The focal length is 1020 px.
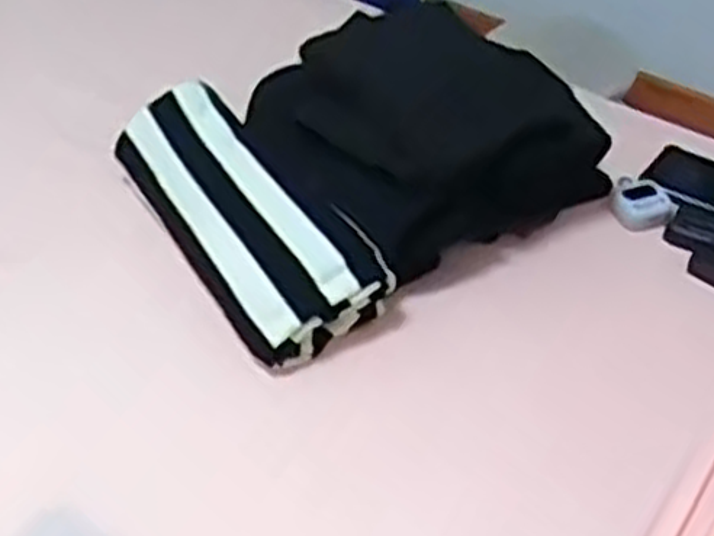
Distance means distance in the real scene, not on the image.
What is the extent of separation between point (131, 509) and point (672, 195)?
0.61 meters

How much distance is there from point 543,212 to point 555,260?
0.173 feet

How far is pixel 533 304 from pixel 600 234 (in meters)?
0.11

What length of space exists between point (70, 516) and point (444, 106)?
0.51 meters

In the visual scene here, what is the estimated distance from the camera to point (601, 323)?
0.95 m

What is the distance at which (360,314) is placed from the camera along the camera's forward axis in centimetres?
90.6

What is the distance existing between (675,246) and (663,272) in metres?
0.04

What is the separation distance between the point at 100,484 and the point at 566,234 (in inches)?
19.30

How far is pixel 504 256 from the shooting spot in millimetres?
977

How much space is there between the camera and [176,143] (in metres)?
1.01

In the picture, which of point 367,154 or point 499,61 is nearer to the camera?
point 367,154

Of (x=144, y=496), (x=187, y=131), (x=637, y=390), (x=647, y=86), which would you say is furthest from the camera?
(x=647, y=86)

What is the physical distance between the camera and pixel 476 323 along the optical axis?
0.95 m

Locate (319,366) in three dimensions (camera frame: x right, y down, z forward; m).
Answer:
(-0.032, 0.086, 0.891)

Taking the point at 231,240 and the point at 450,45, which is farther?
the point at 450,45

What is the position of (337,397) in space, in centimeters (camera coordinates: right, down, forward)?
(-1.7, 11.1, 88.5)

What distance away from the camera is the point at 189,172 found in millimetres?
982

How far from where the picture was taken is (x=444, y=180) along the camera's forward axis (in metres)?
0.95

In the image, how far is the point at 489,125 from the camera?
3.280 feet

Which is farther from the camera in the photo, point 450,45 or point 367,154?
point 450,45

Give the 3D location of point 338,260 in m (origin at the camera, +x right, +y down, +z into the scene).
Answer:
(-0.015, -0.006, 0.876)

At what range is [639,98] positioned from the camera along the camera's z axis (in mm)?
1850

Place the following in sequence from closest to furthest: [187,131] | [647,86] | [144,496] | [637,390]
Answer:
[144,496], [637,390], [187,131], [647,86]
